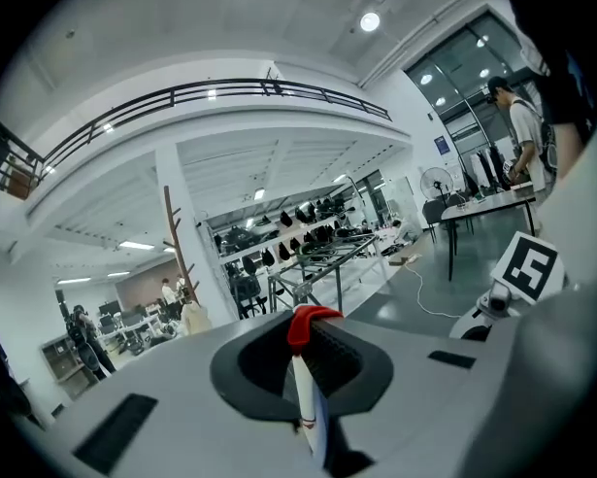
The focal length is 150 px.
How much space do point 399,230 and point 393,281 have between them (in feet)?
8.247

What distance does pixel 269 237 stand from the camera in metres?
1.475

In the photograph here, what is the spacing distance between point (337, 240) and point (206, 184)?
8.372 feet

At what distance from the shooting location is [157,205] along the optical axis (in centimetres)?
205.6

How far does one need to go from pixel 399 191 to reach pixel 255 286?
4.787 m

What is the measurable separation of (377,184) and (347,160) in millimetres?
2074

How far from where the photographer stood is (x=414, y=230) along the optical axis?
363.5 cm

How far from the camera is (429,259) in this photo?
192.5cm

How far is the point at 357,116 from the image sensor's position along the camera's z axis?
6.773 feet

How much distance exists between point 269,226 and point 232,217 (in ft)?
1.556

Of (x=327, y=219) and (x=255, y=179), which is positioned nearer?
(x=327, y=219)

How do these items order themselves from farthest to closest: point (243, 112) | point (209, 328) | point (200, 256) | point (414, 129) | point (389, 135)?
point (414, 129), point (389, 135), point (243, 112), point (200, 256), point (209, 328)

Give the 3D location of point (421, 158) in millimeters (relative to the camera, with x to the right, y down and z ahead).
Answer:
(3600, -2308, 3249)

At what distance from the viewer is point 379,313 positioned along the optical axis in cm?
143.6

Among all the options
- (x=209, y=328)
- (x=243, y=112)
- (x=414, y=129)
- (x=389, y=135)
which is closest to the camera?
(x=209, y=328)

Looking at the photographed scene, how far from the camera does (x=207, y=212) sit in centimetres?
118.9

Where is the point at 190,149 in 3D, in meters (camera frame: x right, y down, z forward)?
(-1.140, -0.960, 1.196)

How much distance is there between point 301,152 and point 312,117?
104.3 centimetres

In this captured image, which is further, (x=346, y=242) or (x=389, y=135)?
(x=389, y=135)

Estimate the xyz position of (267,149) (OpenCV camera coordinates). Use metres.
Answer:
(-0.522, -1.539, 2.244)

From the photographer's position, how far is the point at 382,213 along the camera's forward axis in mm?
5366

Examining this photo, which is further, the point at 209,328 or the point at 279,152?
the point at 279,152

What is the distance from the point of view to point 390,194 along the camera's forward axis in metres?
4.212
